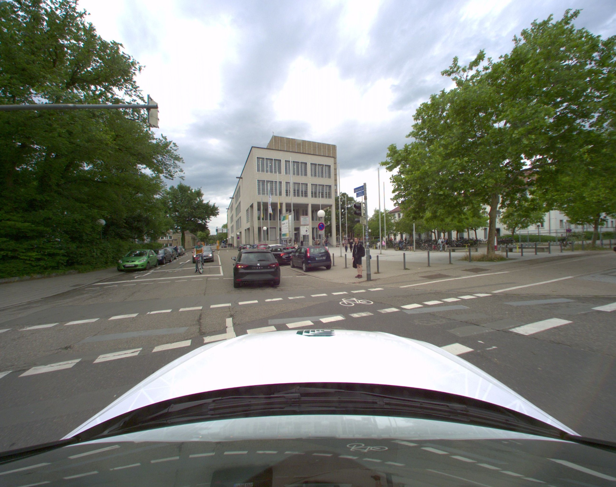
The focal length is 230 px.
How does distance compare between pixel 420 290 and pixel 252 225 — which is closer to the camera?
pixel 420 290

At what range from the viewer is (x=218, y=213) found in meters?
69.5

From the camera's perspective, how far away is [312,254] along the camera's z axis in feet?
42.4

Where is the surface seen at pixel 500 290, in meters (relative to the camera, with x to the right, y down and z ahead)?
(5.77, 1.47, 7.05)

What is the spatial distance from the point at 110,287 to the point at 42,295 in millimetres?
1944

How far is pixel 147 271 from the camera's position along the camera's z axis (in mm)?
15503

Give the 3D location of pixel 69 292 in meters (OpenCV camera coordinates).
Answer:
(-9.63, 1.97, 9.13)

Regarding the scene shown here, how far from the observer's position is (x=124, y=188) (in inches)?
744

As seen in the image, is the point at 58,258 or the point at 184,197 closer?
the point at 58,258

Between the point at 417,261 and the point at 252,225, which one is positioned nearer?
the point at 417,261

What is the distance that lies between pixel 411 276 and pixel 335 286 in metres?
3.51

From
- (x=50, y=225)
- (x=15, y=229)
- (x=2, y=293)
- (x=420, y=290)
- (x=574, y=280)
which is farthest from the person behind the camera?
(x=50, y=225)

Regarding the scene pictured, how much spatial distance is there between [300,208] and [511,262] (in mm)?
42445

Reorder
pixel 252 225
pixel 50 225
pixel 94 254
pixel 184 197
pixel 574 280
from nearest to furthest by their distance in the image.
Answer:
pixel 574 280, pixel 50 225, pixel 94 254, pixel 252 225, pixel 184 197

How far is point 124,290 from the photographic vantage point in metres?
8.85

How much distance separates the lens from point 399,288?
24.8 feet

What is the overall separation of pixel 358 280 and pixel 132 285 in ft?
31.4

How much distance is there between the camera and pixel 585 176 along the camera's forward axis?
1327 centimetres

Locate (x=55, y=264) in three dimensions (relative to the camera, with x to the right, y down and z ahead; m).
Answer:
(-14.95, 1.27, 13.43)

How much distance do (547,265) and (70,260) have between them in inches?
1072

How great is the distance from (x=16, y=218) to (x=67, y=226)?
1.87m

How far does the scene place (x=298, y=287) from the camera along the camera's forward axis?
8422mm

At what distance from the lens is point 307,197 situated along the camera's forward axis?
1852 inches
